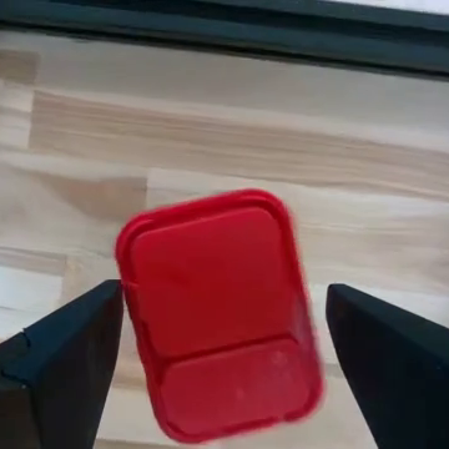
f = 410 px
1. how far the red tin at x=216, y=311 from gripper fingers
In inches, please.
0.2
